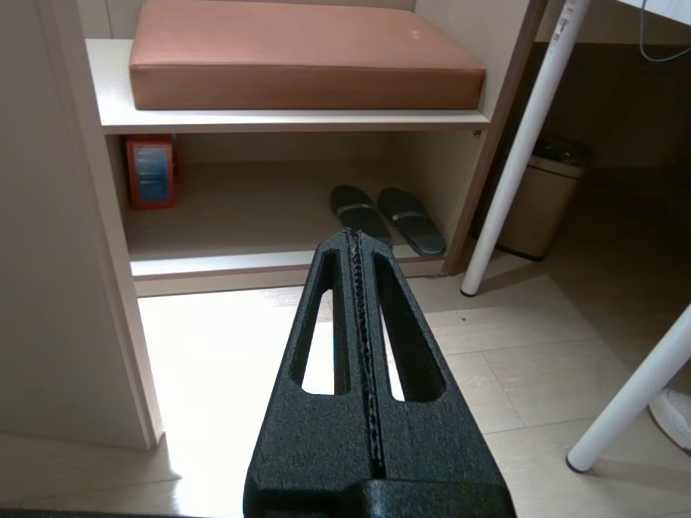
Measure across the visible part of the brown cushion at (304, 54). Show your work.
Physical span ≈ 69.1 cm
Edges: (131, 54), (471, 54)
Span in pixels = 471 − 131 = 340 px
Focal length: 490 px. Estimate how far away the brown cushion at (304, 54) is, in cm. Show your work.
Distance from the camera = focal length × physical span ÷ span in pixels = 490 × 69.1 ÷ 340 = 99.6 cm
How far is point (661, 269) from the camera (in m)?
1.341
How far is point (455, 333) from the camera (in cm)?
112.8
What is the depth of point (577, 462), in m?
0.867
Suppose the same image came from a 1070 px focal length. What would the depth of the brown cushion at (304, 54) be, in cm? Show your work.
Distance from the camera = focal length × physical span ÷ span in pixels = 1070 × 69.1 ÷ 340 = 217.5 cm
